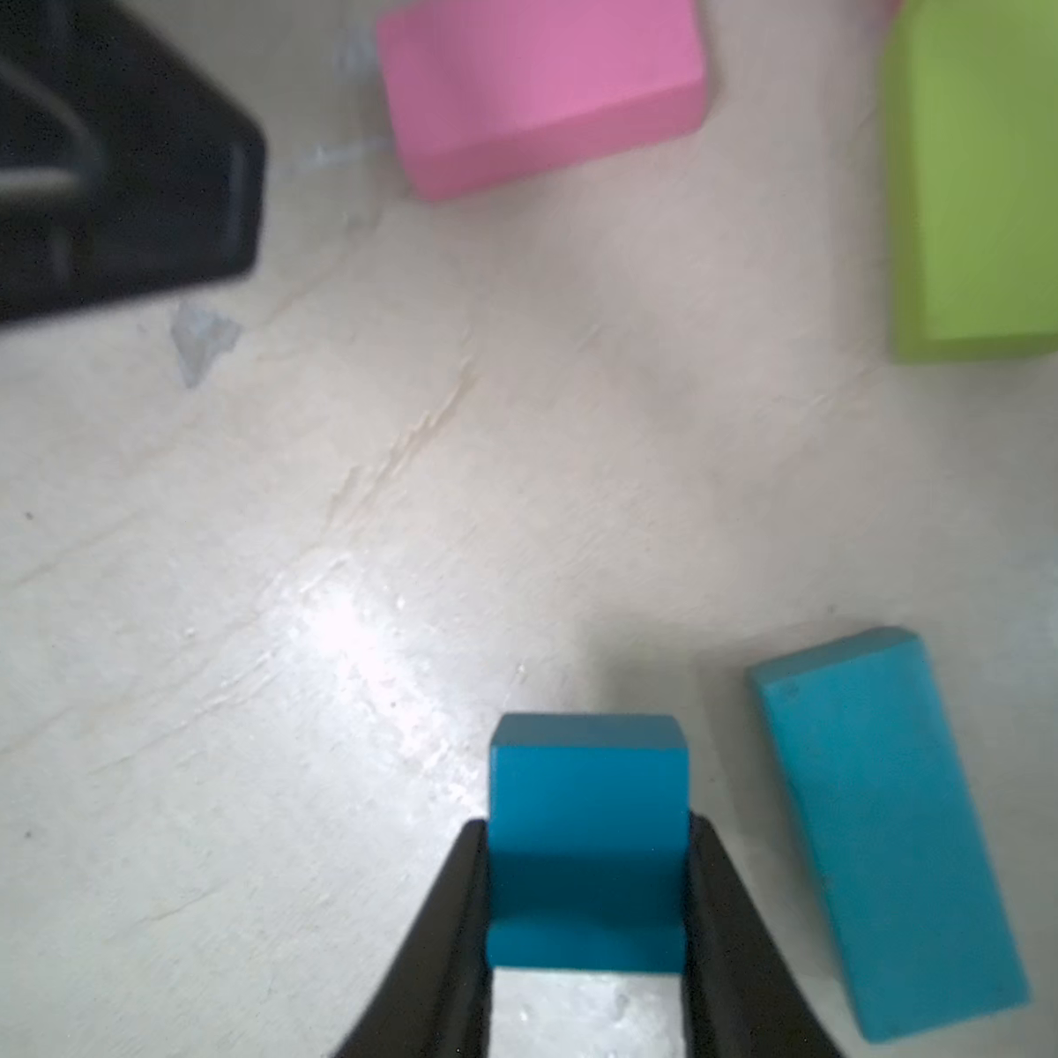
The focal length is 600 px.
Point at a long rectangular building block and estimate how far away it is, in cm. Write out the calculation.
Pixel: (528, 85)
Opposite edges: (390, 107), (703, 49)
Span in pixels = √((703 − 390)² + (107 − 49)²) = 318 px
Actual span ≈ 6.1 cm
Depth = focal length × actual span ÷ span in pixels = 600 × 6.1 ÷ 318 = 11.5 cm
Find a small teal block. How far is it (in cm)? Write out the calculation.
Pixel: (852, 703)
Opposite edges: (812, 858), (973, 808)
Span in pixels = √((973 − 812)² + (858 − 808)²) = 169 px
Actual span ≈ 2.9 cm
Depth = focal length × actual span ÷ span in pixels = 600 × 2.9 ÷ 169 = 10.3 cm
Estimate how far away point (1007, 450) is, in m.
0.118
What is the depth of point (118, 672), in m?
0.132
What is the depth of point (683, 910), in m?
0.085
